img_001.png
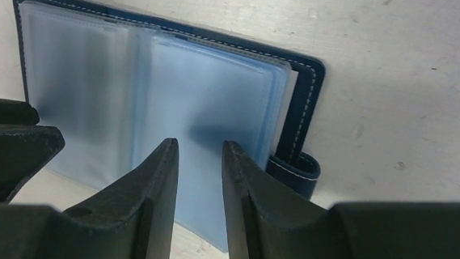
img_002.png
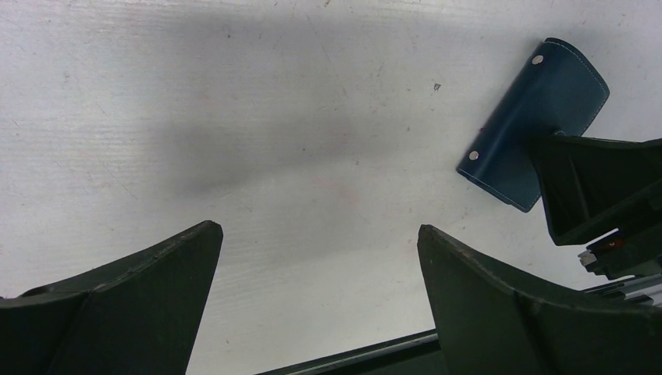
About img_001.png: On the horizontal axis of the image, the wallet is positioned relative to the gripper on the left.
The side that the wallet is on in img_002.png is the right.
